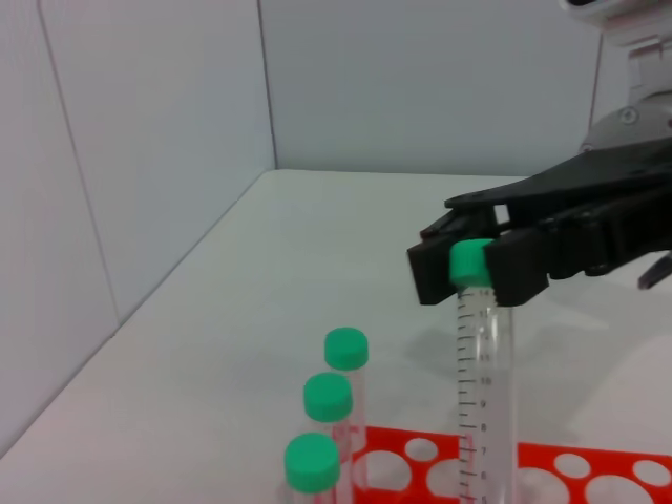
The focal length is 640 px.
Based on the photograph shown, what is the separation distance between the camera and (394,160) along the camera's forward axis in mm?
782

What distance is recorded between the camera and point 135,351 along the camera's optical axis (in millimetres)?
485

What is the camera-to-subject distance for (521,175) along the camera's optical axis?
758mm

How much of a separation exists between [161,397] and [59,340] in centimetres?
8.0

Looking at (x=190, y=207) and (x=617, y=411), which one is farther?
(x=190, y=207)

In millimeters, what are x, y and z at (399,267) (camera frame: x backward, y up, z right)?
(-583, -11, 65)

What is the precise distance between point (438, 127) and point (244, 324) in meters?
0.371

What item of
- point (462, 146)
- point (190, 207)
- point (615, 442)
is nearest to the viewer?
point (615, 442)

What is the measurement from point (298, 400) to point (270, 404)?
0.063 feet

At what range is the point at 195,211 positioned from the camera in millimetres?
622

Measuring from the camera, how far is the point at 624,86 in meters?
0.684

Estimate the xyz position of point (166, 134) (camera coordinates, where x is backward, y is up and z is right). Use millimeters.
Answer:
(-551, 103, -139)

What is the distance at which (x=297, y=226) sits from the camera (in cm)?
66.5

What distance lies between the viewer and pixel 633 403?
0.418 meters

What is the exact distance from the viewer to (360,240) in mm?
632

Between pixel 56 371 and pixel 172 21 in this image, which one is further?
pixel 172 21

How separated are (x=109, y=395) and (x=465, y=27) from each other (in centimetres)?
51.4

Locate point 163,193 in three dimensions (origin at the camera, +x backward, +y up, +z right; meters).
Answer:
(-0.556, 0.053, -0.144)

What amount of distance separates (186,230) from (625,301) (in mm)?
389

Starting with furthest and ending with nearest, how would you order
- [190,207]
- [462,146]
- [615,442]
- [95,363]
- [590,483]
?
[462,146] > [190,207] > [95,363] > [615,442] > [590,483]

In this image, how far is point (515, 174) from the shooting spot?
76.0 cm

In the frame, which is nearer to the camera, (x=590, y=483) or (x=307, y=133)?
(x=590, y=483)

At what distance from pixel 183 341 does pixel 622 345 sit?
32.7 centimetres
